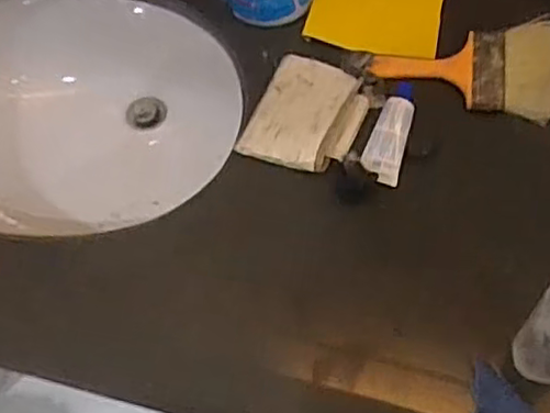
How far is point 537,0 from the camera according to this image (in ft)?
3.096

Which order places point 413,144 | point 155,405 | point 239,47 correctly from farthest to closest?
point 239,47
point 413,144
point 155,405

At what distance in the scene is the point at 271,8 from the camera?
804 mm

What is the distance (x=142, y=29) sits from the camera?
1028 millimetres

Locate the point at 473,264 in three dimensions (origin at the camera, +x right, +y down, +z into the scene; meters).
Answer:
(0.196, 0.056, 0.656)

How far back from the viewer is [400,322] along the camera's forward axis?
64.4 centimetres

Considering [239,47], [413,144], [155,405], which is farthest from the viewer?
[239,47]

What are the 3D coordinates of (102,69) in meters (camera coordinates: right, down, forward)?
(-0.233, -0.185, 1.022)

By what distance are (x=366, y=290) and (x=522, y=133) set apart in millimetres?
240

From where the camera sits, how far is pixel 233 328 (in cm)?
67.0

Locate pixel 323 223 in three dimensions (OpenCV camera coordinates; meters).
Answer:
(0.050, 0.018, 0.697)

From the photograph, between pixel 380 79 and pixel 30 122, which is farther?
pixel 30 122

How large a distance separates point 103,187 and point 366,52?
43.8cm

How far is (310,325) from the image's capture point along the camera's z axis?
0.658m

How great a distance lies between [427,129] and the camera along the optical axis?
0.717m

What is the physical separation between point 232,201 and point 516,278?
30.0 cm

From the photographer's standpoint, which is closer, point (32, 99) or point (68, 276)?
point (68, 276)

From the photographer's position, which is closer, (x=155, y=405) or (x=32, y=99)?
(x=155, y=405)

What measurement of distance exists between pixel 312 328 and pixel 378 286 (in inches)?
3.03

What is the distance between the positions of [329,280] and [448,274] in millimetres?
117

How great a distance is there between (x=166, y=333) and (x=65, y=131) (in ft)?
1.433

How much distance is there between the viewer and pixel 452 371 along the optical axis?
61.0 cm

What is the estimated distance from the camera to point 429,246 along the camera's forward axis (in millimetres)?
669
